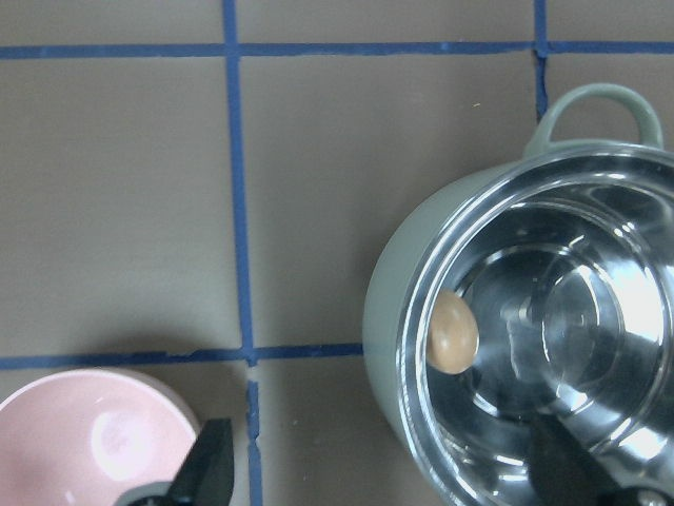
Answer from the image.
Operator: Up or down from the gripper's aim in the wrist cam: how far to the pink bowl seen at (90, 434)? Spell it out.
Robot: Down: four inches.
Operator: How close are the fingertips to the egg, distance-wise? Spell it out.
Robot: Seven inches.
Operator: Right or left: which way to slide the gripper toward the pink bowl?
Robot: Left.
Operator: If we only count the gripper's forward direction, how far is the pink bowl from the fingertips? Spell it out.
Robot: Eight inches.
